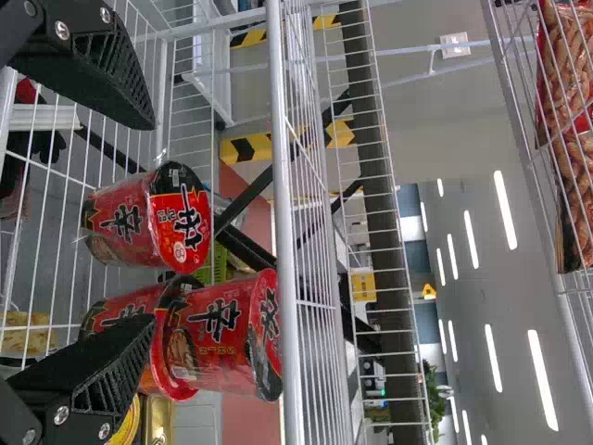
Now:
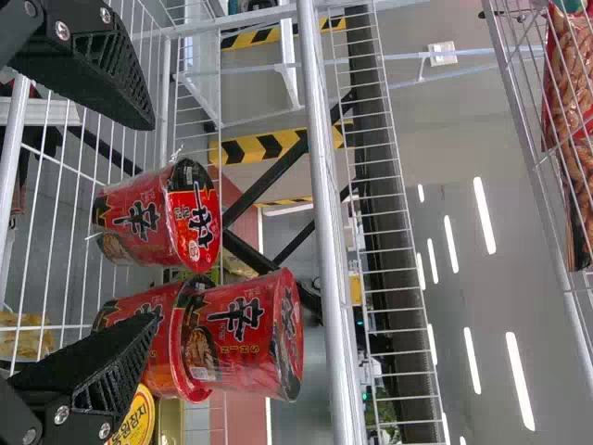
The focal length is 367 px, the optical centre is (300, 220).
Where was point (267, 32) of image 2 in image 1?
hidden
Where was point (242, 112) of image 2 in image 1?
[254, 111]
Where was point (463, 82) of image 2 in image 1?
[479, 74]
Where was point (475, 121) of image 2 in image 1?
[493, 114]
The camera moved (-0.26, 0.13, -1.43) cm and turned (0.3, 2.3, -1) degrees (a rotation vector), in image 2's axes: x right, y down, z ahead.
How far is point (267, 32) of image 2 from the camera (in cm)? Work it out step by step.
In image 1: hidden, so can't triangulate
Depth ≈ 198.1 cm
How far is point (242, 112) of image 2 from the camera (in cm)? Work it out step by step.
In image 1: (254, 111)
Lens distortion: small
With the camera's turn undone = (254, 111) rotated by (-0.3, -2.3, 1) degrees = (241, 112)
Shift in x = 241 - 242 = -1 px, too small to triangulate
Depth ≈ 186.6 cm
